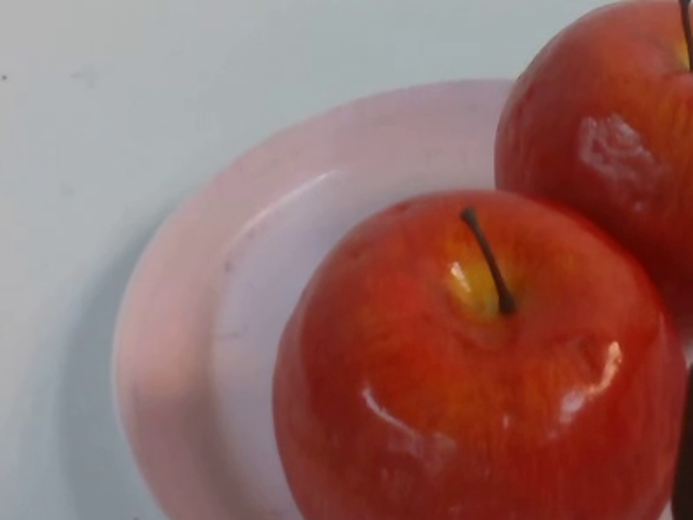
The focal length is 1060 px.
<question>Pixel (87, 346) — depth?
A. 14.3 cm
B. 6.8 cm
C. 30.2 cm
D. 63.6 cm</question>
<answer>C</answer>
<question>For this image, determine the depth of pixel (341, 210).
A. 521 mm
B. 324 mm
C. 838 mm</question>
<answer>B</answer>
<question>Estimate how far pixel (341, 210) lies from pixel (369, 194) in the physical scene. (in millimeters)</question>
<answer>11 mm</answer>
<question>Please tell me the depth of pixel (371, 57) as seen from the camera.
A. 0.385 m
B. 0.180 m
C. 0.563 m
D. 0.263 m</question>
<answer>A</answer>
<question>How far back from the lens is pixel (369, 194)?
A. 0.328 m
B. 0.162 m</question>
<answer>A</answer>
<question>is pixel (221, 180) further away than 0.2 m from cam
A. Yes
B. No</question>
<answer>A</answer>
